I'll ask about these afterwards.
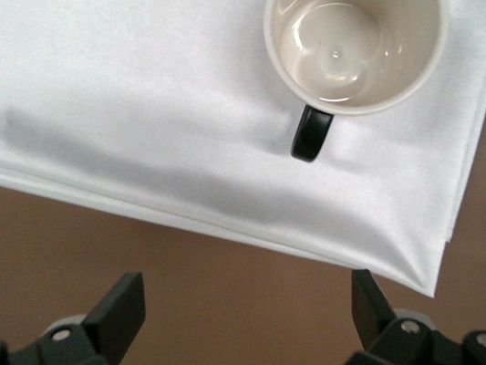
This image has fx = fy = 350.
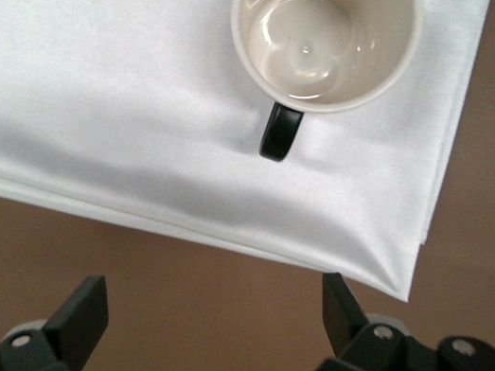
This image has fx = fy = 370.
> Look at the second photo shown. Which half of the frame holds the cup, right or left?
right
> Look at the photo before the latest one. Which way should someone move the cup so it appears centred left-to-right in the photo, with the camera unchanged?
left
